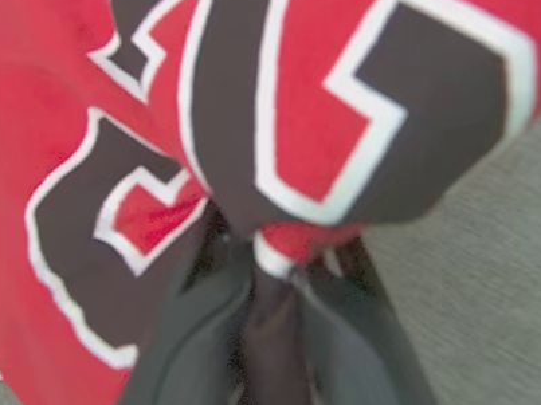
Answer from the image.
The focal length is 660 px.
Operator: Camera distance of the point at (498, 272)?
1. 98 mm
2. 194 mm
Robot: 2.
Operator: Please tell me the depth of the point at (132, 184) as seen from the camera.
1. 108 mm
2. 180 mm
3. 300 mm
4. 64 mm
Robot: 1.
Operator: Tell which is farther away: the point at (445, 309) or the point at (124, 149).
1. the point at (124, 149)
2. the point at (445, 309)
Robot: 2.
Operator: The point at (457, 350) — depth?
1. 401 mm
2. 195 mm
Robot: 2.
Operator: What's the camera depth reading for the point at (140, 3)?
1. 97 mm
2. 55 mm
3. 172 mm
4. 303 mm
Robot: 1.
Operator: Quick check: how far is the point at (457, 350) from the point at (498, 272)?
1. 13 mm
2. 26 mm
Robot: 2.
